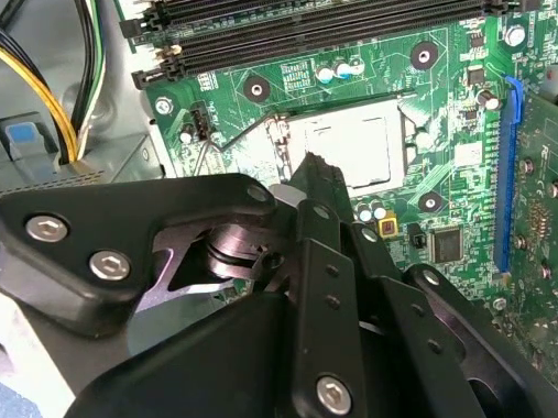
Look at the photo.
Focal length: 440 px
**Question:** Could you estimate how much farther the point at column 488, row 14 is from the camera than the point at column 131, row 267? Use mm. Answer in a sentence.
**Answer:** The front-to-back separation from the point at column 131, row 267 back to the point at column 488, row 14 is 101 mm.

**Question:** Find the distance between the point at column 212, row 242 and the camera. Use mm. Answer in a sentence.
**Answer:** The range from the camera to the point at column 212, row 242 is 112 mm.

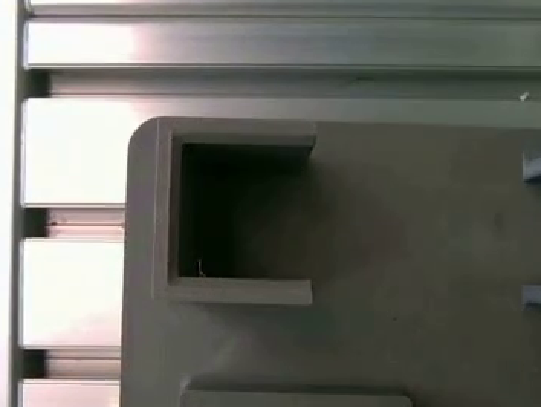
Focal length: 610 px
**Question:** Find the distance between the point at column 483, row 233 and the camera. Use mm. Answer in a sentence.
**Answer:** The range from the camera to the point at column 483, row 233 is 165 mm.

